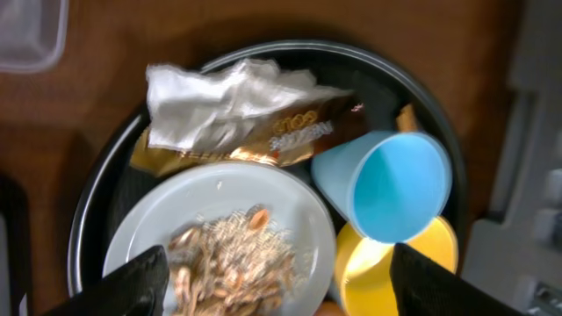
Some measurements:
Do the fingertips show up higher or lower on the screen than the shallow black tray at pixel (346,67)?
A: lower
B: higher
A
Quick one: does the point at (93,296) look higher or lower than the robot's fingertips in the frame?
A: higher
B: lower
B
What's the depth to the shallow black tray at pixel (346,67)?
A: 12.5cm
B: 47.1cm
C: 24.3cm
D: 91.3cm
C
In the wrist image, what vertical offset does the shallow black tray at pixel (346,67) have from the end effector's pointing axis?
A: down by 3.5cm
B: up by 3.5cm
B
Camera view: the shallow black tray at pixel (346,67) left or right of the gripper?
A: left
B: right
B
